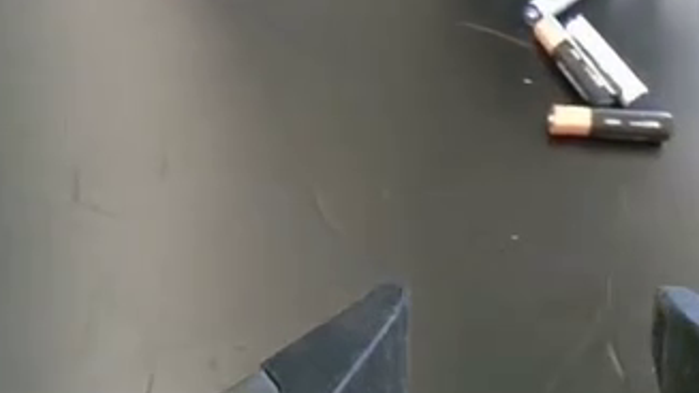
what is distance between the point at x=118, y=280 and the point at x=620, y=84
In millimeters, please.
roughly 179mm

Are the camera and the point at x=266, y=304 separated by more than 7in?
yes

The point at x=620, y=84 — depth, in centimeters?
Close to 24.0cm.

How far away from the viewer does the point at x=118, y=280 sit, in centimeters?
I'd say 21.9cm.

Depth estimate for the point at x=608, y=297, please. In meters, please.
0.208m.

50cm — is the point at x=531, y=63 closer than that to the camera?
yes

